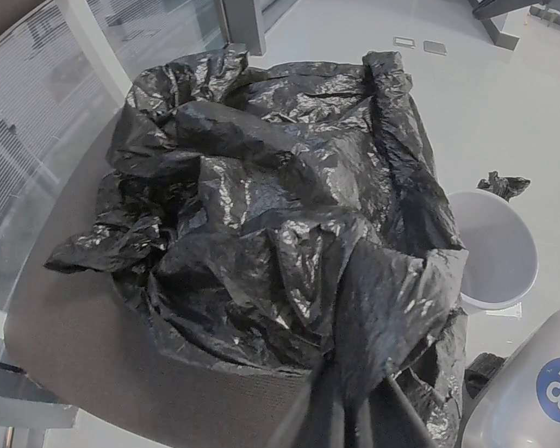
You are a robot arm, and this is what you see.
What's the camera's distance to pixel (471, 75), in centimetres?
Maybe 100.4 centimetres.

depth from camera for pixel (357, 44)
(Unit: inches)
47.6 inches from the camera.

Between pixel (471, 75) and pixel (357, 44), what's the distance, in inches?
They're about 23.2 inches apart.

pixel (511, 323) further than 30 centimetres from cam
yes

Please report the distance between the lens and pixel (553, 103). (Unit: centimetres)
86.3 centimetres from the camera.

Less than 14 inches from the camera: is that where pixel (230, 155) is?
yes

